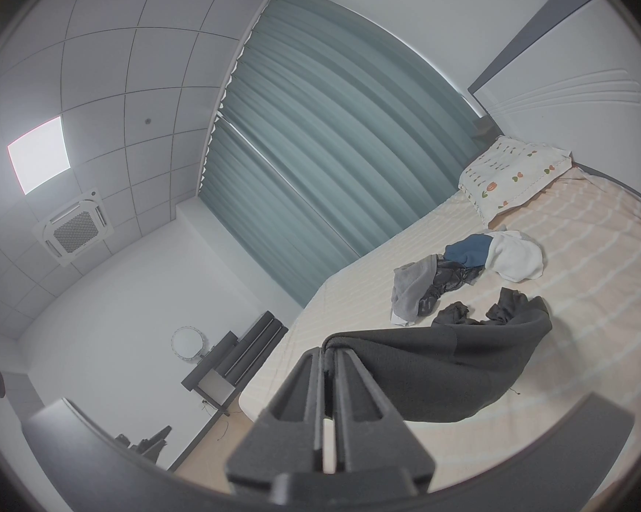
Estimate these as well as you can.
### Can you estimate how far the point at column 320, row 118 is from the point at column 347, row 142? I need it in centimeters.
34.0 cm

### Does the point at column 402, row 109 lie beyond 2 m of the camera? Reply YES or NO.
NO

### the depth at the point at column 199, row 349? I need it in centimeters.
239.0 cm

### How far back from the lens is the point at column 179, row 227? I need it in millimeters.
2958 mm

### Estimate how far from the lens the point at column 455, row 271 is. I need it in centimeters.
52.1 cm

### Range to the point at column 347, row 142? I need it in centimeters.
150.6 cm

